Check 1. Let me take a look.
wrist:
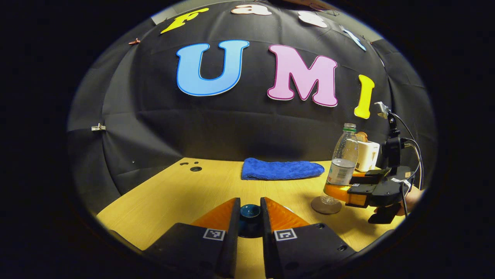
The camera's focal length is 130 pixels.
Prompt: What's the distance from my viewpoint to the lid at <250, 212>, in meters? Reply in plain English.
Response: I'd say 0.112 meters.

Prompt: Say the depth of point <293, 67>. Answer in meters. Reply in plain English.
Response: About 0.386 meters from the camera.

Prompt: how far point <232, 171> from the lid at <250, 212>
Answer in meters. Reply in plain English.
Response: I'd say 0.398 meters.

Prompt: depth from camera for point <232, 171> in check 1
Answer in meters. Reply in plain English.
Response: The depth is 0.501 meters.

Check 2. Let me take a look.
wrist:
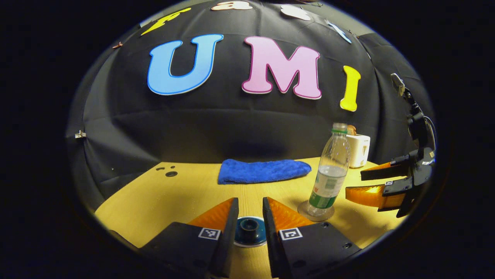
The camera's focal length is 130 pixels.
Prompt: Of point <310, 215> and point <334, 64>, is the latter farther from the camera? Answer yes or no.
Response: Yes

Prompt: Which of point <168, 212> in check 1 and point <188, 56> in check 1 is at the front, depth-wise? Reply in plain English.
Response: Should be point <168, 212> in check 1.

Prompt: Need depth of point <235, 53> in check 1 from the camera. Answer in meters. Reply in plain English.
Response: It's 0.372 meters away.

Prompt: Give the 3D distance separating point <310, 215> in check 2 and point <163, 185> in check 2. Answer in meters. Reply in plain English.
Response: Around 0.449 meters.

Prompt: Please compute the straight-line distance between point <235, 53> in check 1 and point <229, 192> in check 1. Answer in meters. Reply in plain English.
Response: That's roughly 0.578 meters.

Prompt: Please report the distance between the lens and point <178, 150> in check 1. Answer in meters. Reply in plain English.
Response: The camera is 0.585 meters from point <178, 150> in check 1.

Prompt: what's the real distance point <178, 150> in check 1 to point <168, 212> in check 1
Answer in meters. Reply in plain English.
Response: approx 0.445 meters

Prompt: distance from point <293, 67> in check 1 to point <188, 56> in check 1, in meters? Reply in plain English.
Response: ~0.449 meters

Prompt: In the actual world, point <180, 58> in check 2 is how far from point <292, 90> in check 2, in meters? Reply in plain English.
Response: ~0.454 meters

